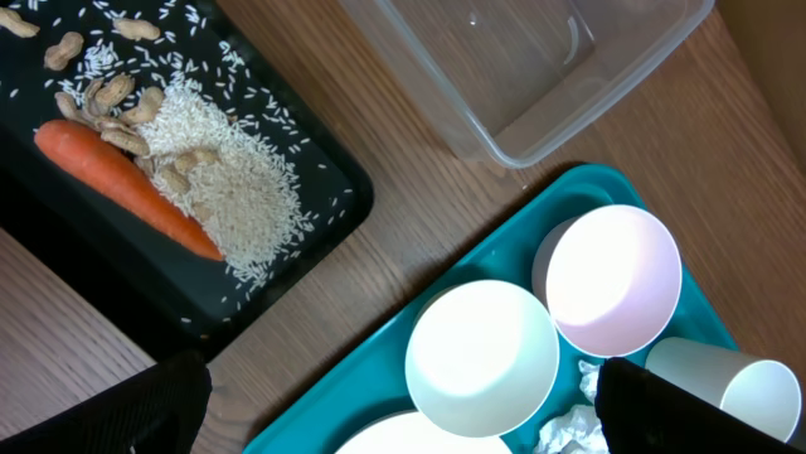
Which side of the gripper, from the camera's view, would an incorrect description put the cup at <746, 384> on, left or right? Left.
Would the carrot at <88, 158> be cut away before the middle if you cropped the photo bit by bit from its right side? No.
